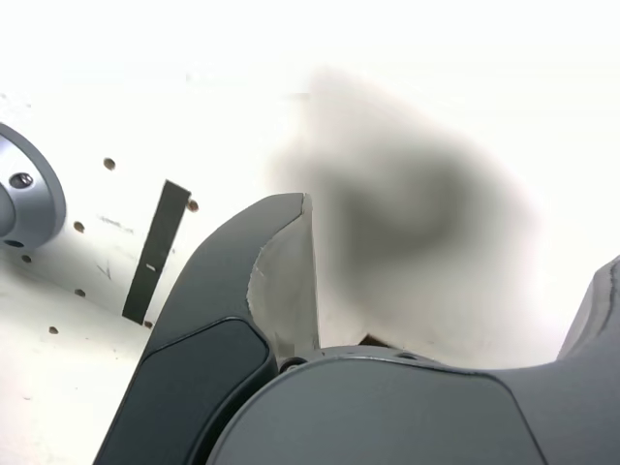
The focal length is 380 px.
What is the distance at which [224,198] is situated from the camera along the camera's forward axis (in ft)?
0.871

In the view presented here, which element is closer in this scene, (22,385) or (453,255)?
(453,255)

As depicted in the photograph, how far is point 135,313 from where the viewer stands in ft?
1.093

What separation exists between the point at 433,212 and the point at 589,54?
0.115 m

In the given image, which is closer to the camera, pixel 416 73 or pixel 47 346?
pixel 416 73

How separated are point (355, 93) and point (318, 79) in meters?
0.023

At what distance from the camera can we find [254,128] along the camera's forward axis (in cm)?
23.9

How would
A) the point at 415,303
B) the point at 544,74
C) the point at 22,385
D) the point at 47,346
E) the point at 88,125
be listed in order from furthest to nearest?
1. the point at 22,385
2. the point at 47,346
3. the point at 415,303
4. the point at 88,125
5. the point at 544,74

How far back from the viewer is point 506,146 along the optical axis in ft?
0.732

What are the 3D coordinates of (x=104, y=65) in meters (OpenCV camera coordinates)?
(-0.125, -0.104, 0.232)

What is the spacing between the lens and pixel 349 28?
0.205 metres

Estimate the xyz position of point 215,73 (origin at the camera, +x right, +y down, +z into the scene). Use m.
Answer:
(-0.055, -0.096, 0.225)

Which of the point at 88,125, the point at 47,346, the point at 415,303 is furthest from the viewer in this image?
the point at 47,346

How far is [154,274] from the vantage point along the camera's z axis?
308 millimetres

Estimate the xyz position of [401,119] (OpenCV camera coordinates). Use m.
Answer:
(0.056, -0.067, 0.224)

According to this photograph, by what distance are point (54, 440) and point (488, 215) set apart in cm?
54.5

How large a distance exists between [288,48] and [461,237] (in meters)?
0.164

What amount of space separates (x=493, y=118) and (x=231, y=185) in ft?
0.554

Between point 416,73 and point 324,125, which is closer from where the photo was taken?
point 416,73

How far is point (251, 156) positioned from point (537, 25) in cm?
17.4

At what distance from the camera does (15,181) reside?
25.9 cm

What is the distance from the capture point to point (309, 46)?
212 mm

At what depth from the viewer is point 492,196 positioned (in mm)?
239
